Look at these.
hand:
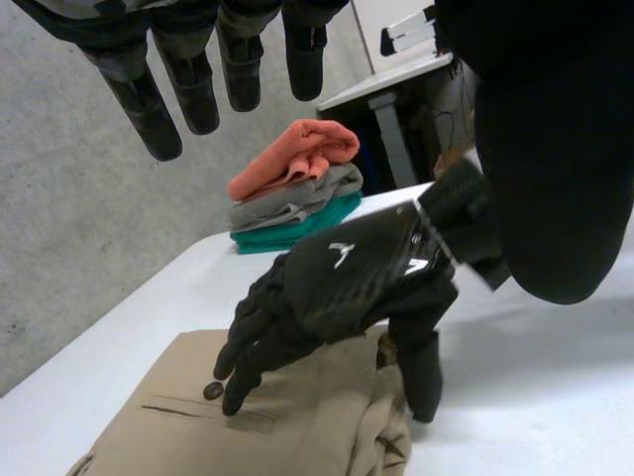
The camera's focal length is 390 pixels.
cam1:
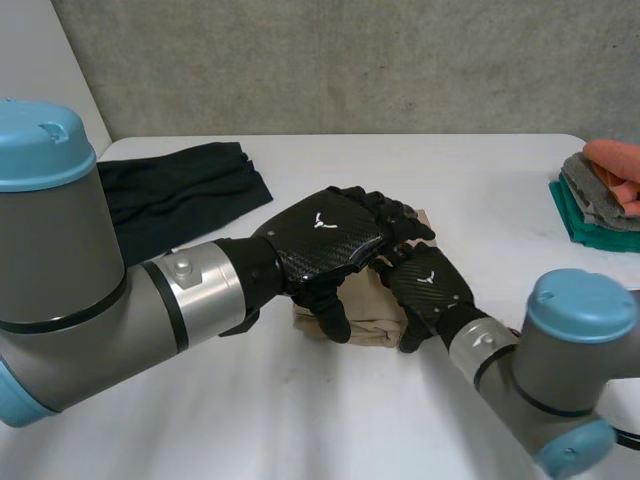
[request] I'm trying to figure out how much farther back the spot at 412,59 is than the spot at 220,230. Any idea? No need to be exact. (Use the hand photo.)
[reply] 106 centimetres
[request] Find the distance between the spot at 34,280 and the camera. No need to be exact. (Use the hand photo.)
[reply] 64 centimetres
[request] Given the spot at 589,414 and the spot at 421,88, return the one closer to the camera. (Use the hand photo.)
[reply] The spot at 589,414
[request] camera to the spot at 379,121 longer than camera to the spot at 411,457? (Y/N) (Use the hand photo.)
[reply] Y
